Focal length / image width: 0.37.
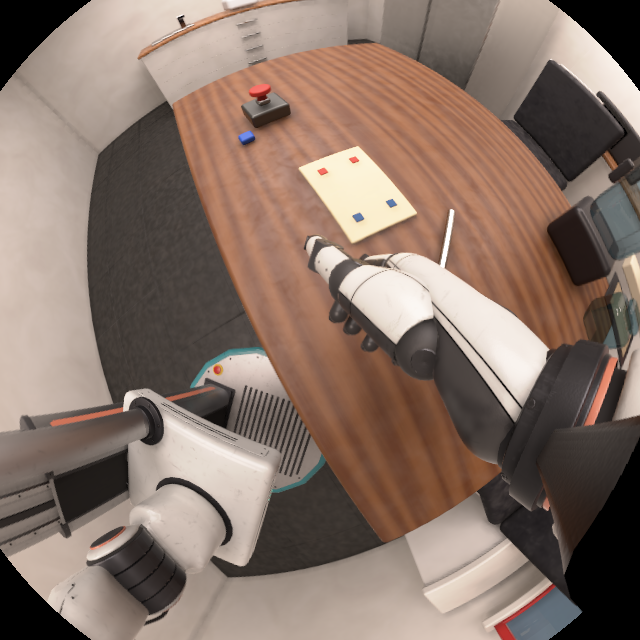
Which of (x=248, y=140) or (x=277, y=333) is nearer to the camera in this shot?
(x=277, y=333)

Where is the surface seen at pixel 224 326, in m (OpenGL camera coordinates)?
(-0.494, -0.034, -1.159)

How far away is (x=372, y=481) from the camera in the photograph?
318mm

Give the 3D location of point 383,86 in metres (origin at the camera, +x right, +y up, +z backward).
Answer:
(0.189, 0.694, -0.441)

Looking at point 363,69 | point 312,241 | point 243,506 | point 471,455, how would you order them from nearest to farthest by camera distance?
point 312,241 < point 243,506 < point 471,455 < point 363,69

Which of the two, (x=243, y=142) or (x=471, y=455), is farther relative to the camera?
(x=243, y=142)

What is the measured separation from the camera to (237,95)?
46.5 cm

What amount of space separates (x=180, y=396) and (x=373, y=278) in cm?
68.9

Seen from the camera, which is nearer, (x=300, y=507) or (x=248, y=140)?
(x=248, y=140)

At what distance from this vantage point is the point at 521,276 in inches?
13.69

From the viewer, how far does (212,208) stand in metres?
0.399

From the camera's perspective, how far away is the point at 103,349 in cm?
119.3

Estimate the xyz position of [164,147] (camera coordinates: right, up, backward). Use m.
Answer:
(-1.422, 1.578, -1.425)

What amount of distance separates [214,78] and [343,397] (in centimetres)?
293.9

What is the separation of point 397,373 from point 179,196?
1750 mm

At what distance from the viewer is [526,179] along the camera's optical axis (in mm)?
378

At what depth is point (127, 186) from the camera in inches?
54.84

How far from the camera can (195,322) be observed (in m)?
1.172

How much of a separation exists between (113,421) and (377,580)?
1.408 meters

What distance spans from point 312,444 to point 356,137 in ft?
3.167

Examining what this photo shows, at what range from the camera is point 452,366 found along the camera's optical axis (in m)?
0.078

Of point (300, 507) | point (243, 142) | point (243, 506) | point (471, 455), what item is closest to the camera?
point (243, 506)

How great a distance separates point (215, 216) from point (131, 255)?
1.463 metres
